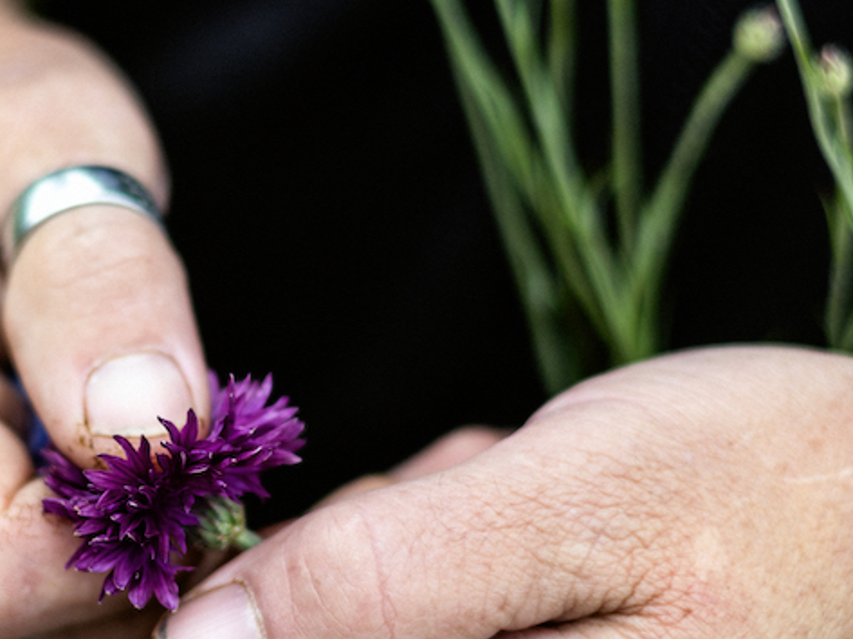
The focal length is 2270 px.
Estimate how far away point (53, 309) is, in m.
0.331
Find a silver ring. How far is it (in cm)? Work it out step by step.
Position in the image: (71, 199)
Edges: (4, 217), (141, 185)
Size in pixels = √((141 - 4)² + (217 - 185)²) = 141 px
Actual size ≈ 2.2 cm
Distance from the camera = focal length × actual size / size in pixels = 2270 × 2.2 / 141 = 35.4 cm
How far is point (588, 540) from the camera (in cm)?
30.6
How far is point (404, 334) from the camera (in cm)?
48.7
